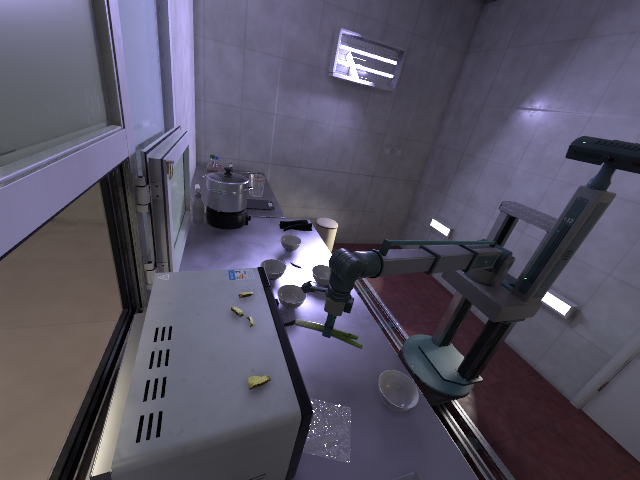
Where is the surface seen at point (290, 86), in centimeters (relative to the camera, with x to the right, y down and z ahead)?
(-26.5, -137.7, 239.3)

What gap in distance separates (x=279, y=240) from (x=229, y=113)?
4.984 ft

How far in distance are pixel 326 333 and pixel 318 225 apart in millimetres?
2203

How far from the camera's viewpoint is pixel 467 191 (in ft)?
8.85

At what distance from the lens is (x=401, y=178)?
3229mm

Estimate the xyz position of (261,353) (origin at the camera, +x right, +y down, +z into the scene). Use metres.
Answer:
(-0.117, 0.227, 0.534)

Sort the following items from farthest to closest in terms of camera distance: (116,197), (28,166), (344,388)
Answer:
(344,388)
(116,197)
(28,166)

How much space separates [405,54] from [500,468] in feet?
10.12

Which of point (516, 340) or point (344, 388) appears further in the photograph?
point (516, 340)

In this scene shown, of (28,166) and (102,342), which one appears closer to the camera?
(28,166)

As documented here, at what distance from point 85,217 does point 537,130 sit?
4196 mm

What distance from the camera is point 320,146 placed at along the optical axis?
2.74 metres

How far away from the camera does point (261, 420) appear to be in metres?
0.42

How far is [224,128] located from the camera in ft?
7.85

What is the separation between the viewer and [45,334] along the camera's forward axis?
1.59 metres

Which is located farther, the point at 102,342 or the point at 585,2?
the point at 585,2

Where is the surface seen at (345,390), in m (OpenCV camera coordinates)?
(0.074, 0.434, 0.769)

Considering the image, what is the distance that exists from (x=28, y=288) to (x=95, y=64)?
2.21m

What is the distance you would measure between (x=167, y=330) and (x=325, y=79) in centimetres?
255.7

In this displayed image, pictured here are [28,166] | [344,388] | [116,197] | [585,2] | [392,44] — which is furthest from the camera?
[392,44]

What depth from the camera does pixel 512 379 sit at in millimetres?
1965

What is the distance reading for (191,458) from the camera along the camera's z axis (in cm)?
38.7

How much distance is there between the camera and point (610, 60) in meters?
1.72
